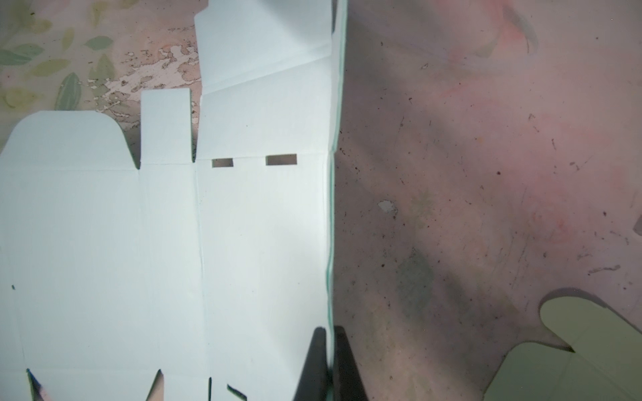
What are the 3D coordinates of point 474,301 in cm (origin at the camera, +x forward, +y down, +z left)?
(18.9, 7.1, -12.4)

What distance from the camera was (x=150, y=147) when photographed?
19.0 cm

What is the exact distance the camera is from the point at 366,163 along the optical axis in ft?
0.681

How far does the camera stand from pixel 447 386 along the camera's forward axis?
0.586 ft

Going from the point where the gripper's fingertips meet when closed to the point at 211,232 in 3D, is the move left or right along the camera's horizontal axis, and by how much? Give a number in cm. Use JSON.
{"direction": "left", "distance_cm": 8.2}

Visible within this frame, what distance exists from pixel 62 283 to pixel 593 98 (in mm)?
492

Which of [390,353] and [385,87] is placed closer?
[390,353]

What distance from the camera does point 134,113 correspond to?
0.703ft

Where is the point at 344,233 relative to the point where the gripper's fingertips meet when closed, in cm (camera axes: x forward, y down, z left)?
(10.3, -3.1, -1.7)

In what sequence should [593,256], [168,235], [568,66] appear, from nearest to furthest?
[168,235] < [593,256] < [568,66]

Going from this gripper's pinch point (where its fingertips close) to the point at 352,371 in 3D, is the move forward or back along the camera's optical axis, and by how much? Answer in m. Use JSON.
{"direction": "back", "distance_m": 0.025}

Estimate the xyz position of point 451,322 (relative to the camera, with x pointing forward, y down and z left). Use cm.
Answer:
(18.6, 8.7, -10.3)

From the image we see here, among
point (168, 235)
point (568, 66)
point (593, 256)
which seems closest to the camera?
point (168, 235)

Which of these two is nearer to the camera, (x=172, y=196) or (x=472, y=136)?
(x=172, y=196)

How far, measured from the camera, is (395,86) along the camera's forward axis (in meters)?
0.220

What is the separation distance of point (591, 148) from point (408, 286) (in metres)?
0.212

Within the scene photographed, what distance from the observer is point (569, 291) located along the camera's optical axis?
0.623 feet

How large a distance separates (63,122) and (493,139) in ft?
1.289

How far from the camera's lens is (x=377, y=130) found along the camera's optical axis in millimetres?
213

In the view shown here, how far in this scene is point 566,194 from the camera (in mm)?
203

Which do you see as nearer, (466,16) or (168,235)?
(168,235)

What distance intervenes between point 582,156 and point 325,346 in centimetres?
28.4

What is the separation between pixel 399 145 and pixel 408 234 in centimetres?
7.7

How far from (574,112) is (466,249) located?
0.168 m

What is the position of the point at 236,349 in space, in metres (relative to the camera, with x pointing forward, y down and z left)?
(0.158, 0.091, 0.063)

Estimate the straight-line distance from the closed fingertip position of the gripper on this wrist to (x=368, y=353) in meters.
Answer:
0.111

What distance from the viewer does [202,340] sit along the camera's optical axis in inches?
6.54
